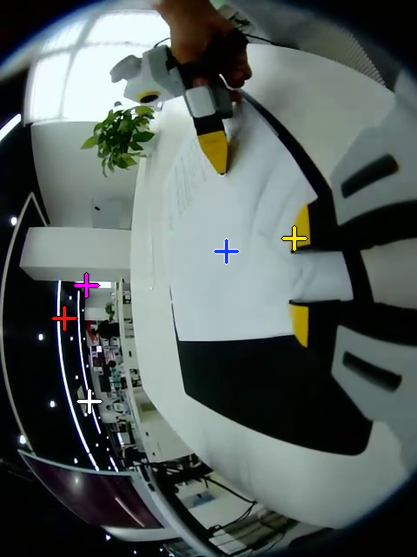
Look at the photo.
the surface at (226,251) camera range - 190 mm
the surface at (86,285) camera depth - 5859 mm
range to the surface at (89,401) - 4411 mm
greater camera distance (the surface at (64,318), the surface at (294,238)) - the surface at (64,318)
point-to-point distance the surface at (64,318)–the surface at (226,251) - 6915 mm
